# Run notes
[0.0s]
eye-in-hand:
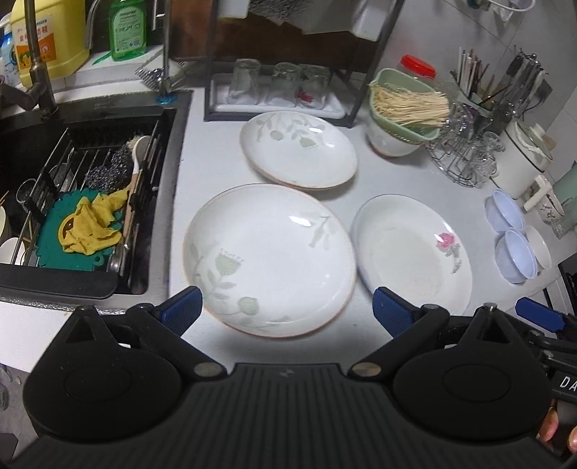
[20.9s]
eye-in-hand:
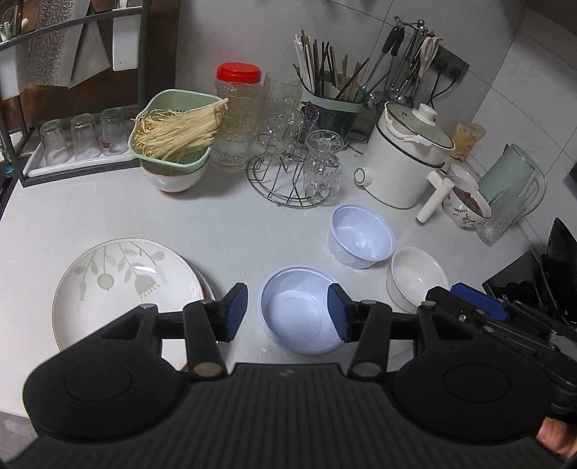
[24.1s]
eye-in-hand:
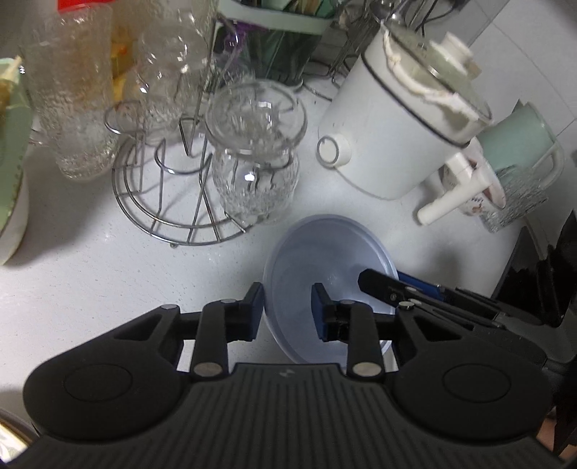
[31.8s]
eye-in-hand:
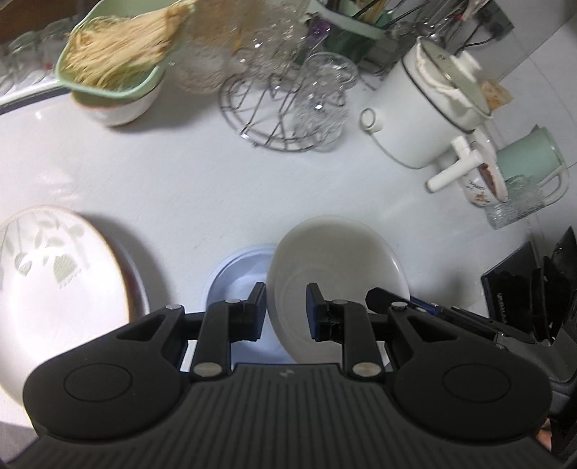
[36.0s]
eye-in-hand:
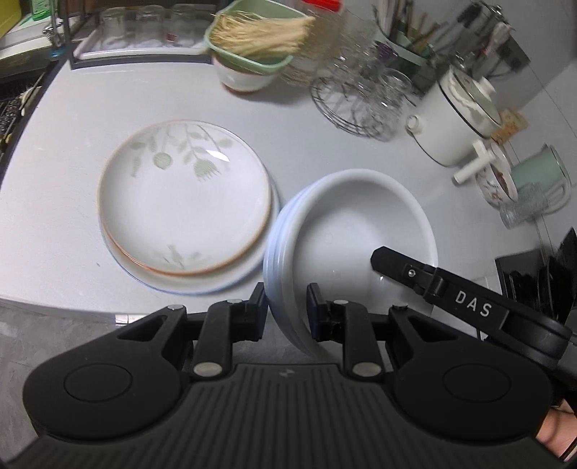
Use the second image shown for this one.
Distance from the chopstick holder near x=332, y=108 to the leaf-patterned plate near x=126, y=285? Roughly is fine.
About 21 inches

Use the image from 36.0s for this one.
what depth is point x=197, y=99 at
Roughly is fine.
About 15 inches

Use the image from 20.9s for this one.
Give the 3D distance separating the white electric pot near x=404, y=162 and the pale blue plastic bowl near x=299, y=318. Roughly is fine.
About 14 inches

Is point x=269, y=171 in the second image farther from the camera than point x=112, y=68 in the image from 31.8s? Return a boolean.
True

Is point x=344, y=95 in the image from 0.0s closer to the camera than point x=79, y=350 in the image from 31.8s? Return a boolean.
False

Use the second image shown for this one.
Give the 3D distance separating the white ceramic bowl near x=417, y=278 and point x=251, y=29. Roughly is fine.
About 23 inches

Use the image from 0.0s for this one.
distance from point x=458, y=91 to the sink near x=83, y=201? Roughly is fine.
About 34 inches

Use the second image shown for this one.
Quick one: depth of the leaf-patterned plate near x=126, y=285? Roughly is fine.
About 11 inches

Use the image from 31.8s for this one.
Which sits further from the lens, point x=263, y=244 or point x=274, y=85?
Point x=274, y=85

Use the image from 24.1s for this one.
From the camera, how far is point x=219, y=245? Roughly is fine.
About 9 inches

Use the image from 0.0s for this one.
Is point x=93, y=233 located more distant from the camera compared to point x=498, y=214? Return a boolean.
False

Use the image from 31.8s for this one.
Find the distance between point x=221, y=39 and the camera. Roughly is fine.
About 11 inches

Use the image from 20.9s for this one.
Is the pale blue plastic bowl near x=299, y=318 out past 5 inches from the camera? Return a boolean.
True

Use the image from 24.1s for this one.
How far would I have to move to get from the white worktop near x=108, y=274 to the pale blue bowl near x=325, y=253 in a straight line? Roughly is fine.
About 7 inches

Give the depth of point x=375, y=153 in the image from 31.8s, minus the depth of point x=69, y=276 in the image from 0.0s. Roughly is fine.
7 inches

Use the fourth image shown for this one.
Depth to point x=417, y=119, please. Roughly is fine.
About 14 inches

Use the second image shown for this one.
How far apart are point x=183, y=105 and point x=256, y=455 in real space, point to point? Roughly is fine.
About 18 inches

